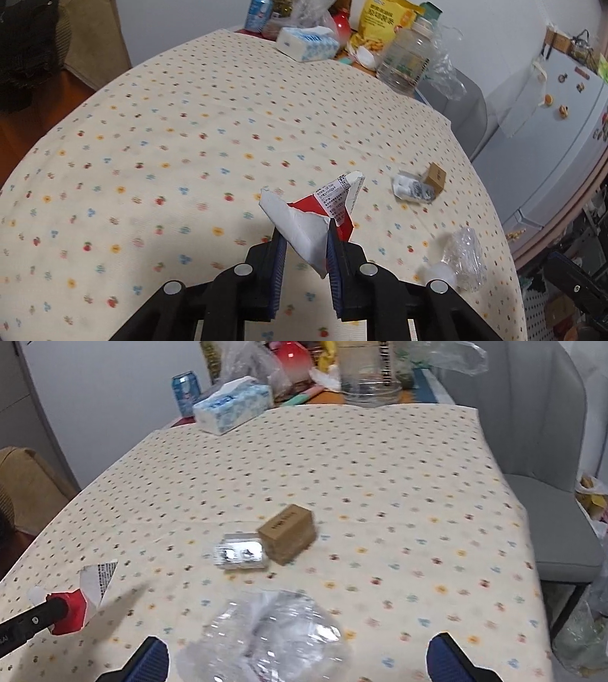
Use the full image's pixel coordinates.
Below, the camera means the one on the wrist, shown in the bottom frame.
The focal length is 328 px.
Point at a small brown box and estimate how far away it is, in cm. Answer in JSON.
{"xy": [287, 532], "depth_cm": 27.7}
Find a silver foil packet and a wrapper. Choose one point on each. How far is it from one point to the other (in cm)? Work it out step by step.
Silver foil packet: pixel (242, 554), depth ≈ 27.4 cm
Wrapper: pixel (97, 583), depth ≈ 24.2 cm
Difference in the image plane ≈ 12.7 cm
Depth difference = 27.4 − 24.2 = 3.2 cm
Distance = √(difference in the image plane² + depth difference²) = √(12.7² + 3.2²) = 13.1 cm
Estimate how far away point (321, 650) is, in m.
0.212
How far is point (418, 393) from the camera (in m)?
0.619
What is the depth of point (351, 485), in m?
0.372
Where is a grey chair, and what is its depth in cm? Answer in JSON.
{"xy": [536, 435], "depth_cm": 74.5}
